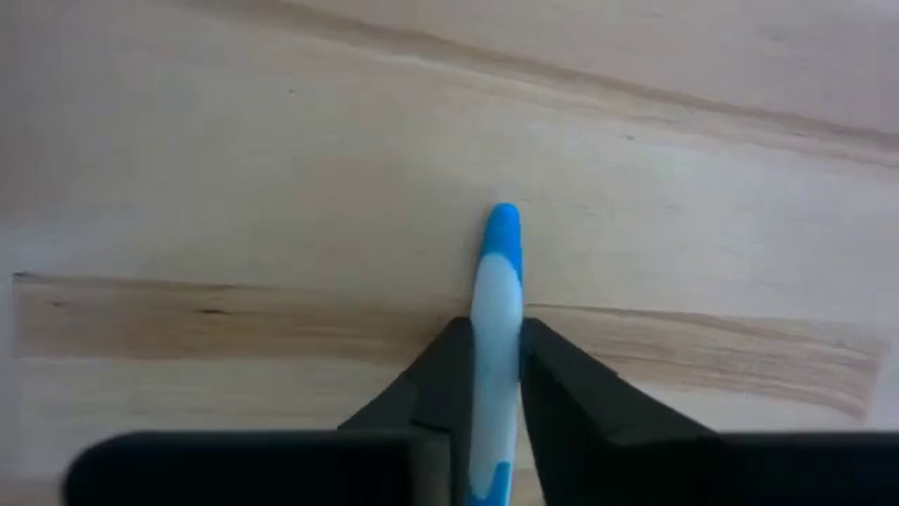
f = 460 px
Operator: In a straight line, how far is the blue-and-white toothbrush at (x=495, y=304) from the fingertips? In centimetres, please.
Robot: 0.9 centimetres
